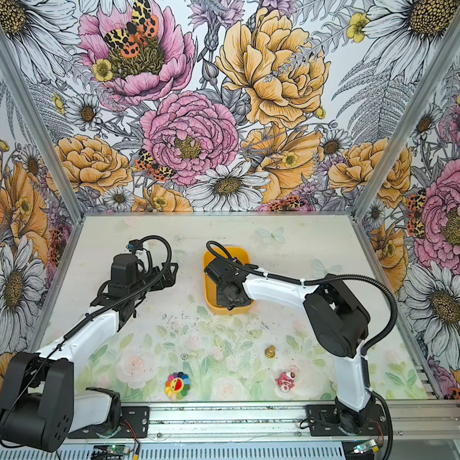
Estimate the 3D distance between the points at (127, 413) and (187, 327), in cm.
28.0
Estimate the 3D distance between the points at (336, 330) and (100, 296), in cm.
50.3
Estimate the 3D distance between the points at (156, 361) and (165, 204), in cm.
63.8
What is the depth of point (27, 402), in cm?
43.3
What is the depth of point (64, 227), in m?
1.177
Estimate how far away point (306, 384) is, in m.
0.815
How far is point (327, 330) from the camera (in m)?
0.524
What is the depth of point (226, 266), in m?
0.781
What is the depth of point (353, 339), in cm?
52.5
